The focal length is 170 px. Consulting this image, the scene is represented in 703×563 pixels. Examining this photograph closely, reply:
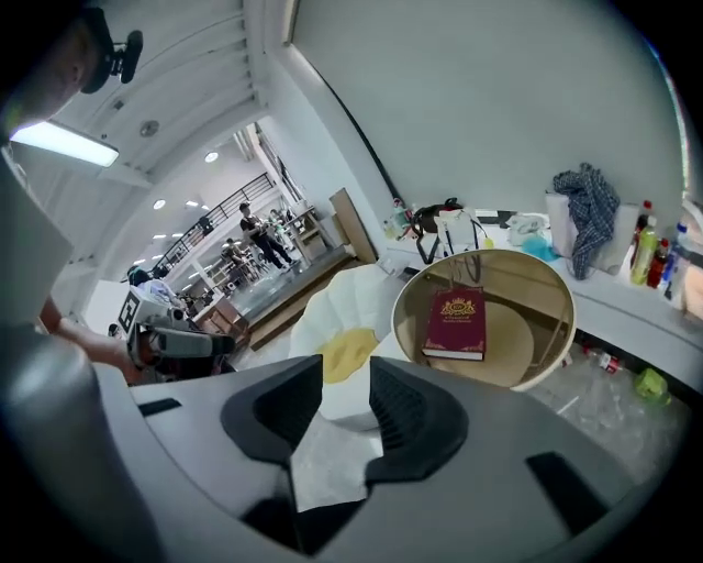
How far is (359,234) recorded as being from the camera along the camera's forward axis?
1954 millimetres

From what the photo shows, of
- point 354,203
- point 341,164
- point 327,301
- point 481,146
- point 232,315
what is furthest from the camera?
point 232,315

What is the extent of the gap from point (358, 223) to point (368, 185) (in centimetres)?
52.6

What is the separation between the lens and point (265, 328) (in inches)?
80.11

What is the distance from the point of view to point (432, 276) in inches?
28.60

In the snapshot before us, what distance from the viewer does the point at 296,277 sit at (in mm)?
2716

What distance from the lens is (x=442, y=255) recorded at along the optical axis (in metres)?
0.970

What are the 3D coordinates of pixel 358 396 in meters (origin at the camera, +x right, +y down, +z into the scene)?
(0.040, 0.509, 0.614)

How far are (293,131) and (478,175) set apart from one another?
206.3 cm

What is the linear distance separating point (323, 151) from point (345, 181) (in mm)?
396

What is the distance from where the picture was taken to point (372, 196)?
53.98 inches

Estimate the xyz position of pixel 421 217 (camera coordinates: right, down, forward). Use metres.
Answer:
(0.539, -0.443, 1.146)

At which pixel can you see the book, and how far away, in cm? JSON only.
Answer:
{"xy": [455, 323], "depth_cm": 39.3}

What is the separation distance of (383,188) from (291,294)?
1783mm

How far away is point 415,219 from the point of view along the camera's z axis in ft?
3.813

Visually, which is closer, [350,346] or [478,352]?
[478,352]

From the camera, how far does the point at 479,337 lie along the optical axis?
1.073ft
